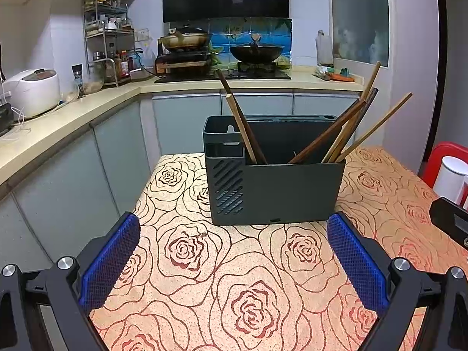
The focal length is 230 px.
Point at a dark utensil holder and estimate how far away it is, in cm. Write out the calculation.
Position in the image: (277, 192)
Endpoints: (273, 116), (275, 223)
Span in the image = sqrt((275 - 273)^2 + (223 - 116)^2) = 107 px
True span ≈ 17.2 cm
Depth = focal length * true span / span in the image = 230 * 17.2 / 107 = 37.0 cm
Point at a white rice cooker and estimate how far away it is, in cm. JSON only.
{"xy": [41, 91], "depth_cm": 72.7}
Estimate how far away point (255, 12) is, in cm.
132.9
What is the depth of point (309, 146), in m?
0.299
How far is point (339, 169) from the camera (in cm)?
32.2
